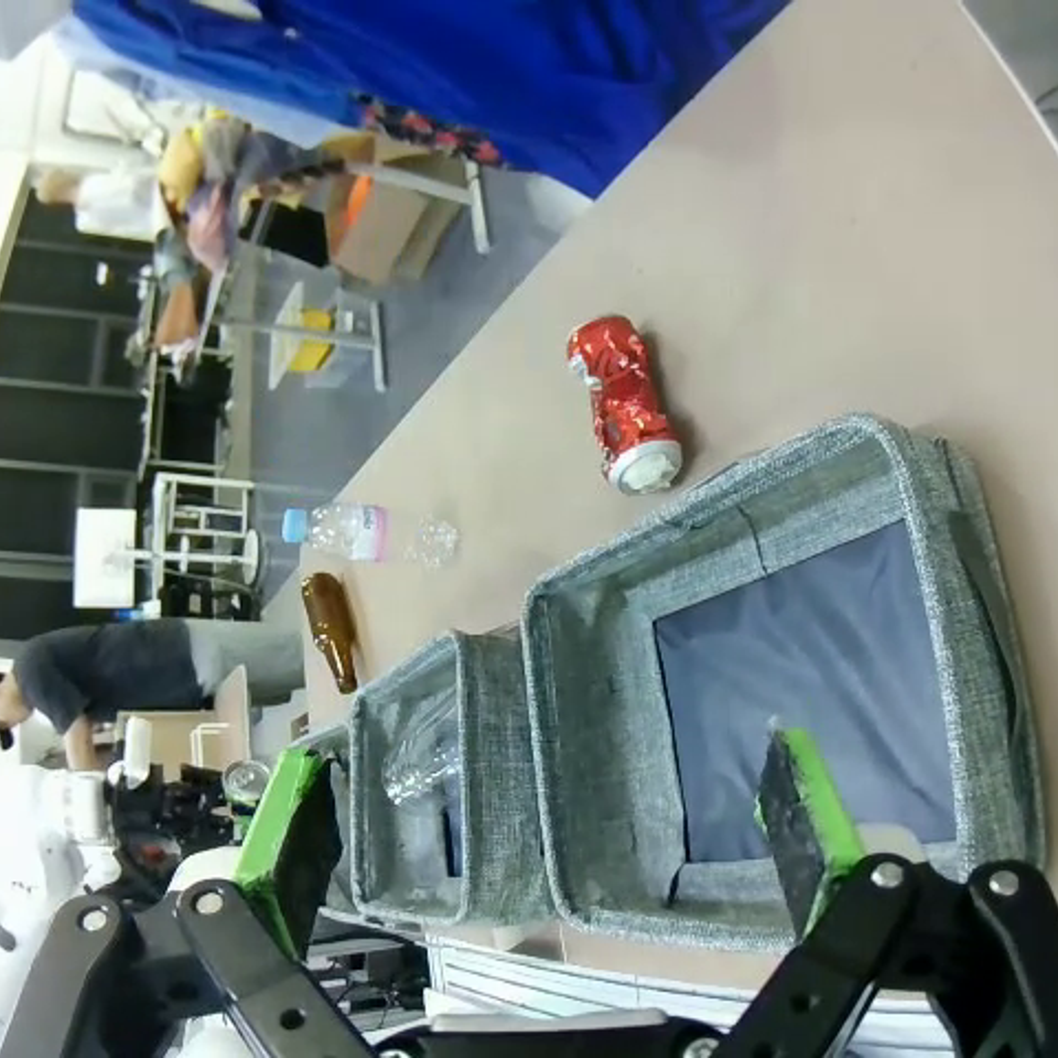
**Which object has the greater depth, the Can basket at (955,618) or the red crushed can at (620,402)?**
The red crushed can.

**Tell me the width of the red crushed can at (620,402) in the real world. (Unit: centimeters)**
5 cm.

